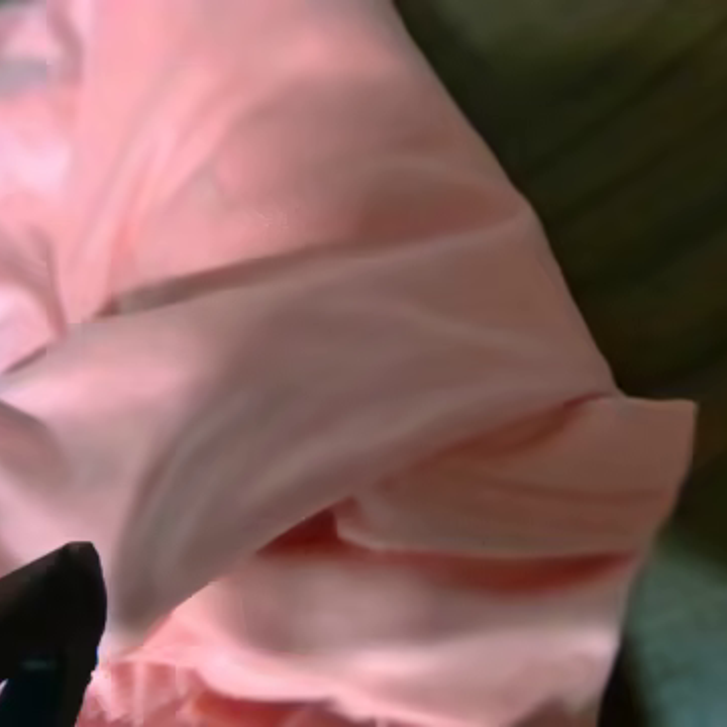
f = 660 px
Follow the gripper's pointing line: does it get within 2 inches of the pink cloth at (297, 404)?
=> yes
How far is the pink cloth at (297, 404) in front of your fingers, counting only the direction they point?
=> 16 millimetres along the approach axis.
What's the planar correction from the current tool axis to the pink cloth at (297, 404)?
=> It's 20 millimetres to the left and 24 millimetres up in the gripper's frame.
